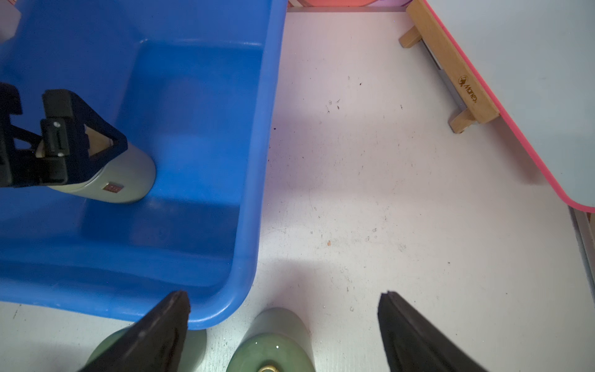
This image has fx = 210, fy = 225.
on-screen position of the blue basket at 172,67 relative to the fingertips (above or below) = above
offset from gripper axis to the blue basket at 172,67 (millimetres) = left 202, up 97
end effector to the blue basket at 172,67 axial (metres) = 0.341
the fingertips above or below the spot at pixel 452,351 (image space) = above
